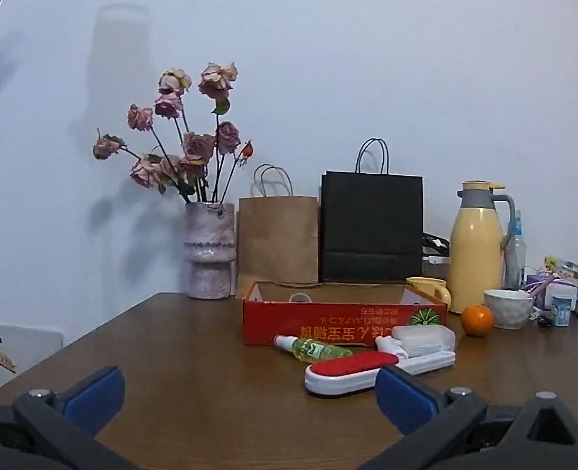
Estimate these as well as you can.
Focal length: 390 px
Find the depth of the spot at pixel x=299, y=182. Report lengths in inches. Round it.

42 inches

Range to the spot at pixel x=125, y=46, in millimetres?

1057 millimetres

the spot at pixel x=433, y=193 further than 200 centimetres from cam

no

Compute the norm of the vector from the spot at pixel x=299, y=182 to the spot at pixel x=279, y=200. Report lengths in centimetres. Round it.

9 centimetres

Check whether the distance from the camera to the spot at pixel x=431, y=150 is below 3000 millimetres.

yes

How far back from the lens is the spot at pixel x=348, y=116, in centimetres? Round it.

107 centimetres

